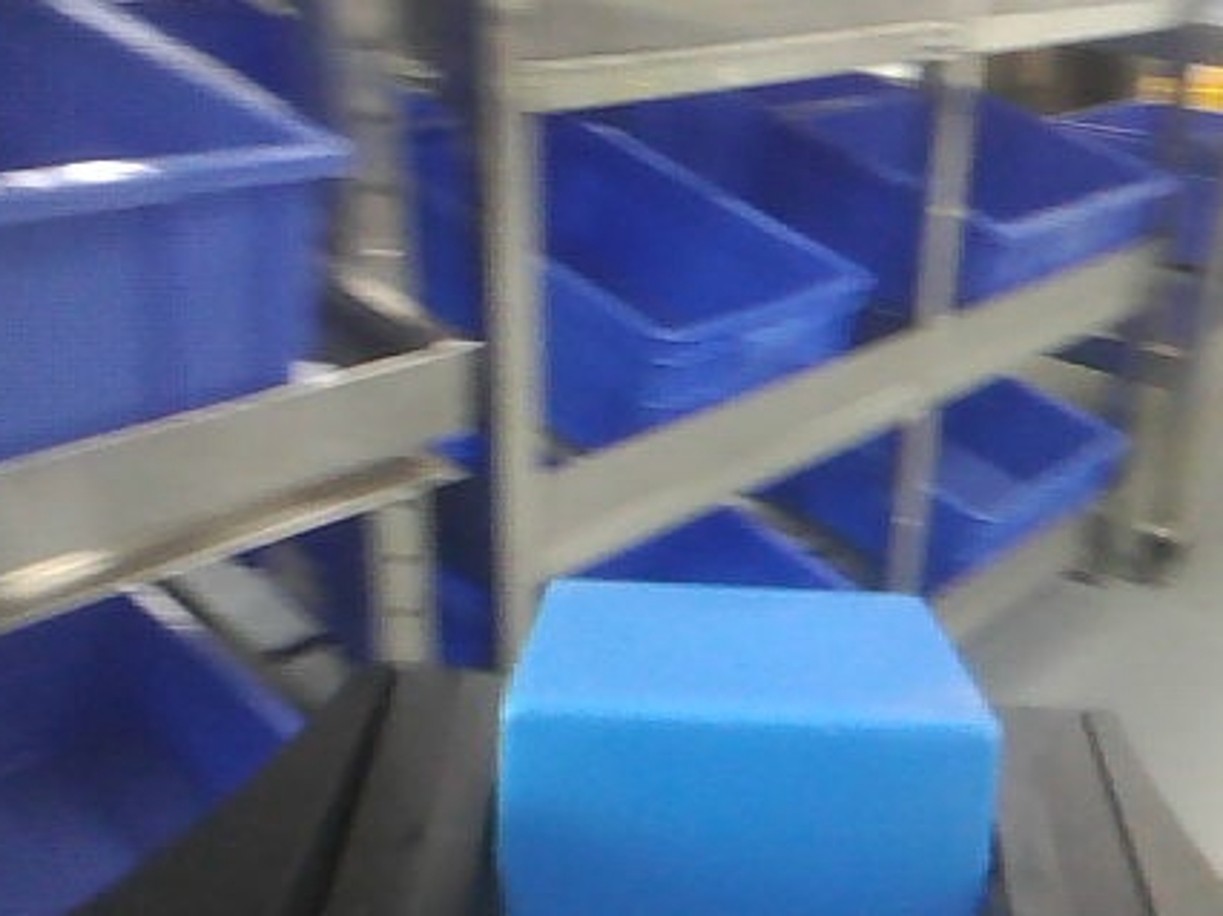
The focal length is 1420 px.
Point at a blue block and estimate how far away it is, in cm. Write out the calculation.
Position in the image: (744, 865)
Opposite edges: (499, 866), (984, 886)
Span in pixels = sqrt((984 - 499)^2 + (886 - 866)^2) = 485 px
Physical span: about 3.2 cm
Depth = focal length * physical span / span in pixels = 1420 * 3.2 / 485 = 9.4 cm
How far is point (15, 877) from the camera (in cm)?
115.7
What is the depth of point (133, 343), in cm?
77.1
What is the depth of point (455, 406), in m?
0.996
